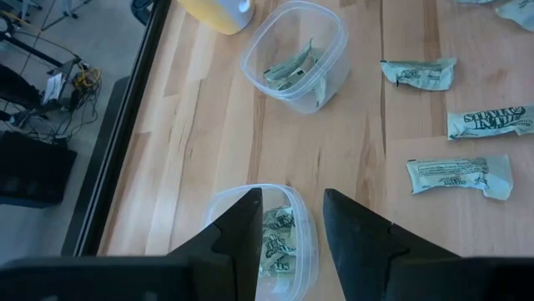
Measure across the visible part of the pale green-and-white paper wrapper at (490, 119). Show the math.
Real size ≈ 1.7 cm
Edges: (490, 110), (492, 135)
Size in the image = sqrt((492 - 490)^2 + (135 - 110)^2) = 25 px
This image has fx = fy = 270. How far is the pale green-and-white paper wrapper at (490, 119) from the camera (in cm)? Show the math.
Distance from the camera = focal length * real size / size in the image = 270 * 1.7 / 25 = 18.4 cm
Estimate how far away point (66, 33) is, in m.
3.504
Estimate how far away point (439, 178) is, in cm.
18.2
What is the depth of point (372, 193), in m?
0.209
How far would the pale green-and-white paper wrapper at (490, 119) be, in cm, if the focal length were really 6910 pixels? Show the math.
Distance from the camera = focal length * real size / size in the image = 6910 * 1.7 / 25 = 469.9 cm
